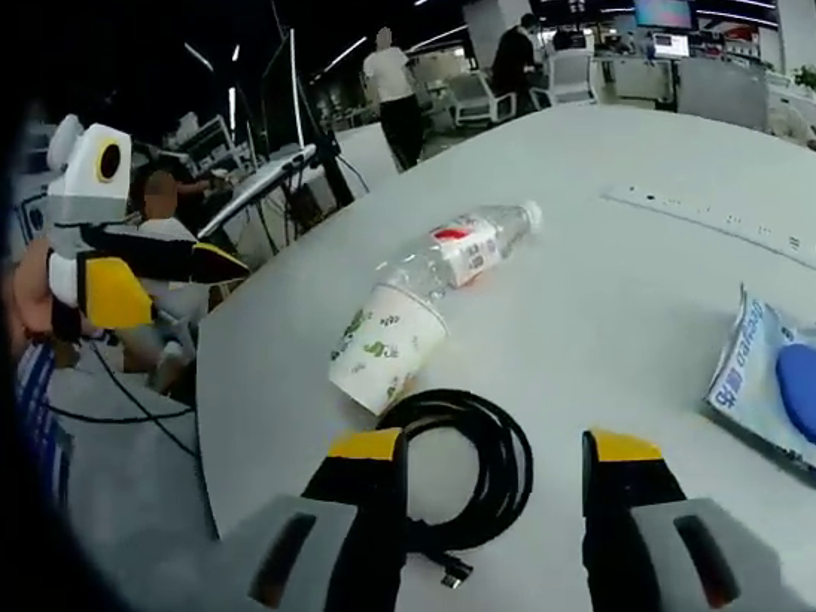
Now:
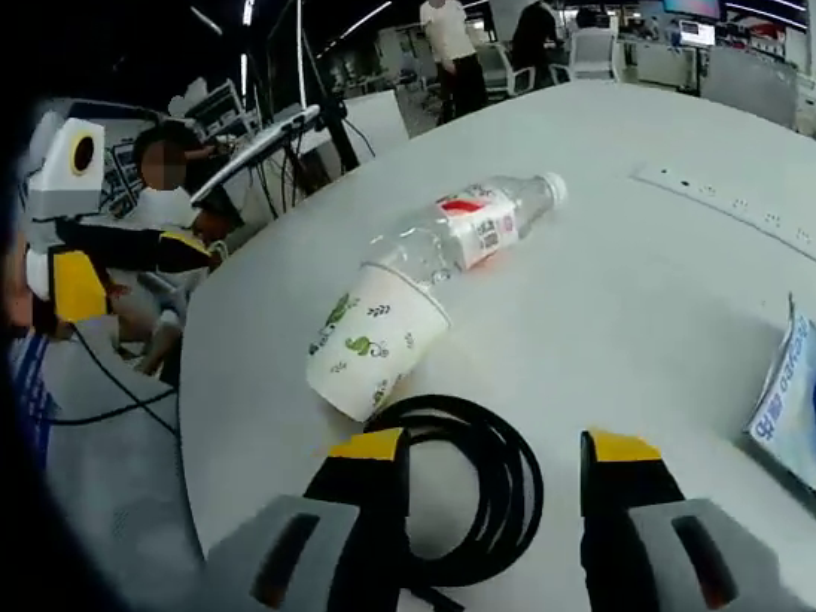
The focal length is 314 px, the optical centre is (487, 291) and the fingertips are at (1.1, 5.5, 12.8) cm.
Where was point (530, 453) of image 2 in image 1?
[521, 433]
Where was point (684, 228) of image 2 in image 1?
[649, 238]
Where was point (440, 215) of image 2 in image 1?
[433, 242]
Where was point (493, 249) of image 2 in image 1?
[479, 269]
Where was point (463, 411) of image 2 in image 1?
[463, 401]
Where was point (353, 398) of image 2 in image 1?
[370, 393]
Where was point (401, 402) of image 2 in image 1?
[408, 398]
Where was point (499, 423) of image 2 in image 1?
[493, 408]
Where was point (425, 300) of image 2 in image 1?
[427, 311]
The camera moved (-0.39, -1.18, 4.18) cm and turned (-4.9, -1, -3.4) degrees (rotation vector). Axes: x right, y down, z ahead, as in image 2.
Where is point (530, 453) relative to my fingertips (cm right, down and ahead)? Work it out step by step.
Match in image 1: (521, 433)
Lens distortion: too large to triangulate
Estimated depth ≈ 14.3 cm
Right of the camera ≈ 2.2 cm
Down from the camera ≈ 8.2 cm
Offset = (right, down, depth) − fingertips = (2.2, 8.2, 14.3) − (1.1, 5.5, 12.8) = (1.1, 2.7, 1.5) cm
Would closing now pinch that exact spot? no
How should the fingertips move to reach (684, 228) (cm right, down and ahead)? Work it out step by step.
Match in image 1: (649, 238)
Lens distortion: too large to triangulate
Estimated depth ≈ 24.5 cm
Right of the camera ≈ 18.2 cm
Down from the camera ≈ -5.8 cm
Offset = (right, down, depth) − fingertips = (18.2, -5.8, 24.5) − (1.1, 5.5, 12.8) = (17.1, -11.3, 11.7) cm
Would closing now pinch that exact spot? no
